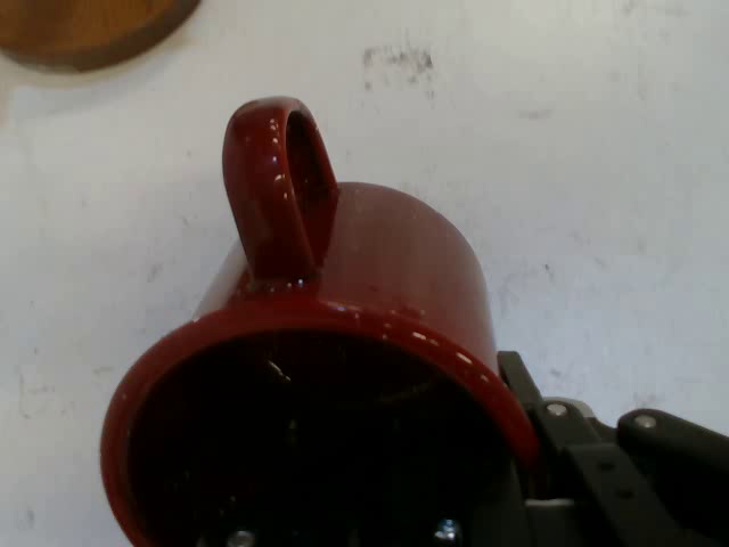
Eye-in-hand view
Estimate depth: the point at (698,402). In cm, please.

26.3 centimetres or so.

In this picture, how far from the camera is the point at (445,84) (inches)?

That's 13.0 inches.

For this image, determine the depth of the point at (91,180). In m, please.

Looks like 0.338 metres.

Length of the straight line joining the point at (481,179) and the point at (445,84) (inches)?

It's about 2.1 inches.

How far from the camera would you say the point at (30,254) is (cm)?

Depth: 32.8 centimetres.

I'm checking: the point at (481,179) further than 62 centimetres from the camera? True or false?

False

